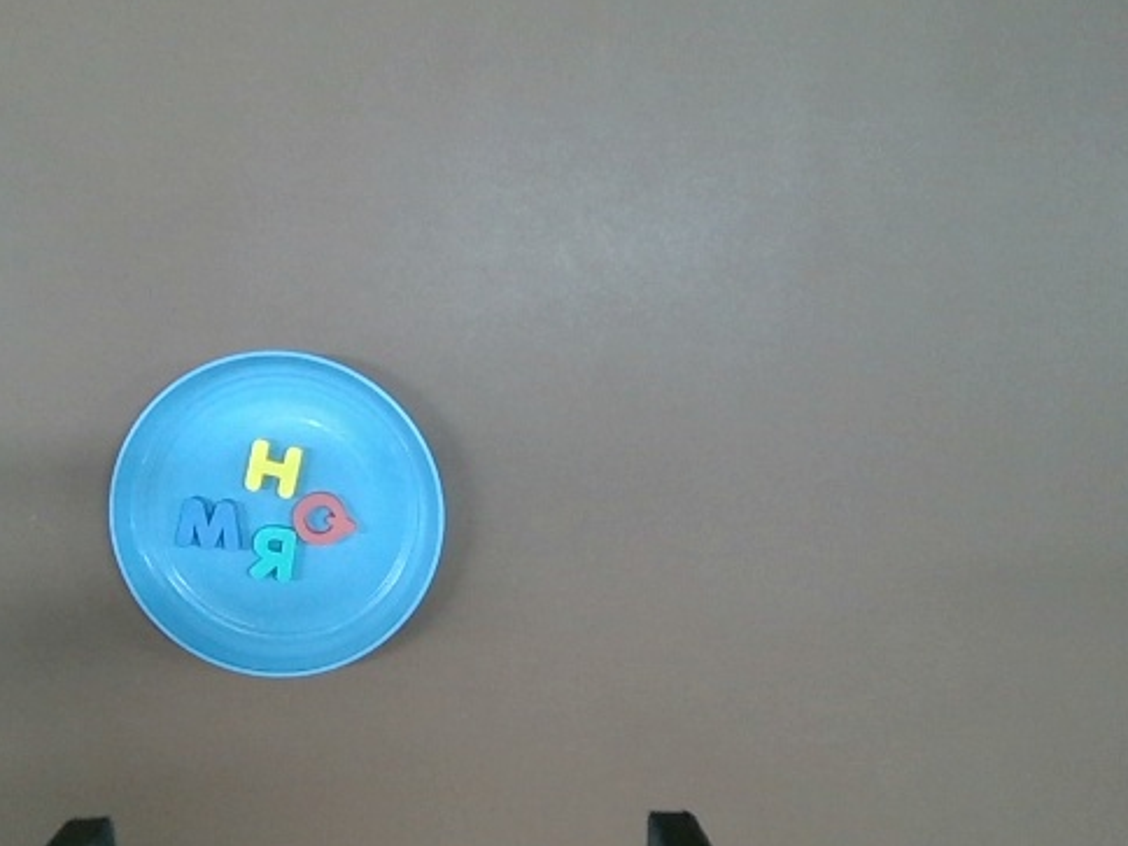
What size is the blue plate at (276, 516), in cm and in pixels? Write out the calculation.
True size ≈ 19.6 cm
Edge pixels: (110, 515), (443, 515)
Apparent size = 443 - 110 = 333 px
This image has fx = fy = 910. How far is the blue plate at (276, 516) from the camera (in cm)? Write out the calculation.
Depth = focal length · true size / apparent size = 910 · 19.6 / 333 = 53.6 cm
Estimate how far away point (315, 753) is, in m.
0.58
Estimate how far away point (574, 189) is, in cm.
52.4
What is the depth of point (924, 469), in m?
0.56
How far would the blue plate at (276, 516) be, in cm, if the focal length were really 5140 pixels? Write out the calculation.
Depth = focal length · true size / apparent size = 5140 · 19.6 / 333 = 302.5 cm
